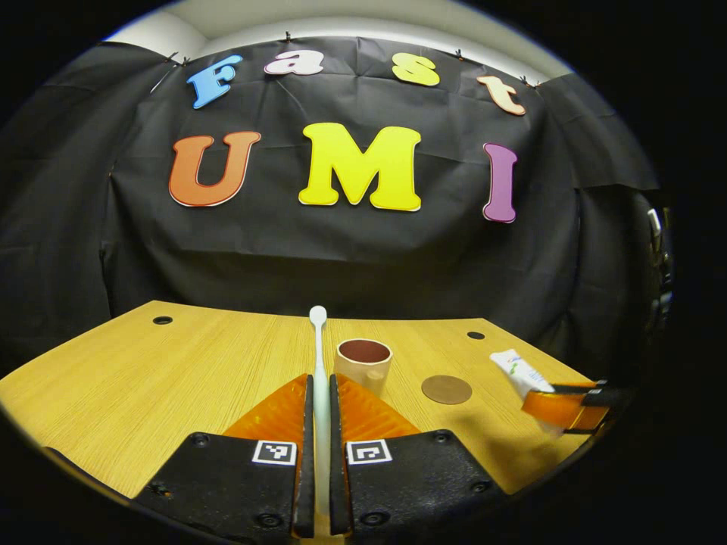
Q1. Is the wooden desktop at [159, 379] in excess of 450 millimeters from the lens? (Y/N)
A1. N

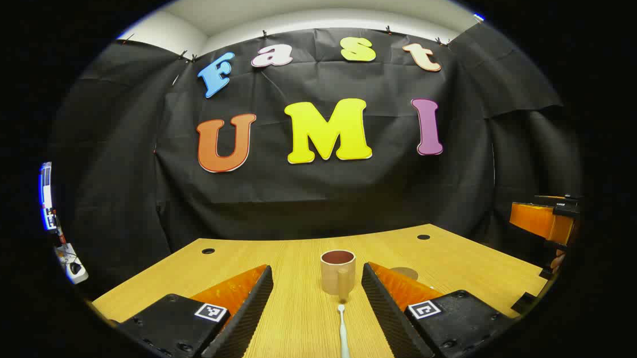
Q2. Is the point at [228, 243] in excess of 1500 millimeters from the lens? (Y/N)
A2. N

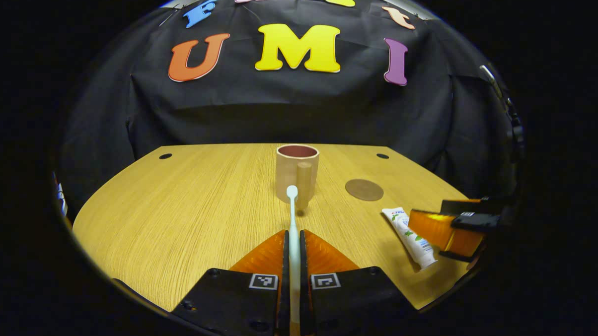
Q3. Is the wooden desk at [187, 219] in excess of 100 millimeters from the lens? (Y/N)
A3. Y

